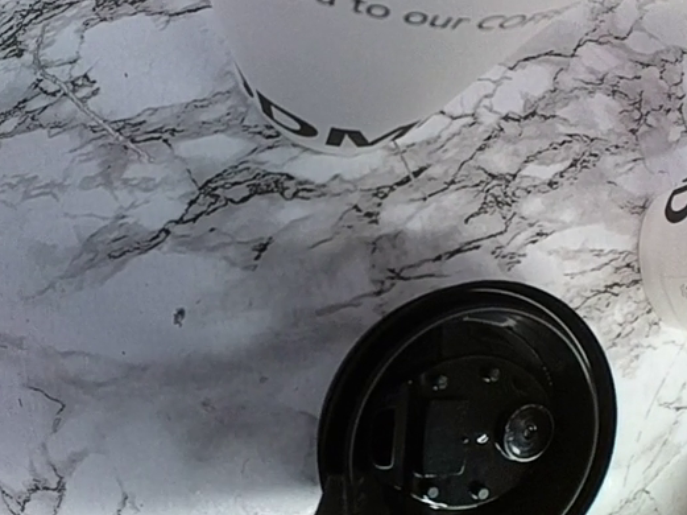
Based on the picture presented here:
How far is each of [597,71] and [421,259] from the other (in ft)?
0.38

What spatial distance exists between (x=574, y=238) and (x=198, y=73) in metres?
0.14

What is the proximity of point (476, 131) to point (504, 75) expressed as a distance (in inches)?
1.08

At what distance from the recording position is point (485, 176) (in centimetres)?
14.3

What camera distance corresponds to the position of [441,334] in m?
0.11

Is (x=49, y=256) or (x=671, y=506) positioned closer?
(x=49, y=256)

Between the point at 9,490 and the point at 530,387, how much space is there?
177 millimetres

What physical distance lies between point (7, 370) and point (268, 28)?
135mm

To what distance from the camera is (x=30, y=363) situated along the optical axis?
0.387ft

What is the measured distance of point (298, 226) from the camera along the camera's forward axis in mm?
133

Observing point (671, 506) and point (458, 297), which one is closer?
point (458, 297)

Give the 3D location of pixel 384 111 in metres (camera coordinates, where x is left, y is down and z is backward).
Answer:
(-0.009, -0.031, -0.090)

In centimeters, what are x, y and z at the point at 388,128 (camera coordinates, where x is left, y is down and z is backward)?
(-1.1, -3.1, -10.5)

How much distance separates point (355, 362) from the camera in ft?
0.35

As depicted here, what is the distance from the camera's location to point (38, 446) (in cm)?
11.5

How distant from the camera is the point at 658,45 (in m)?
0.16

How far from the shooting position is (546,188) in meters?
0.15

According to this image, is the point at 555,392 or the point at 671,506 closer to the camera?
the point at 555,392

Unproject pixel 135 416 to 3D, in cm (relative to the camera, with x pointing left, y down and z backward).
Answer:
(6.4, 4.9, -12.2)

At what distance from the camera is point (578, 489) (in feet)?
0.35

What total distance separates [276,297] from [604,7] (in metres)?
0.19
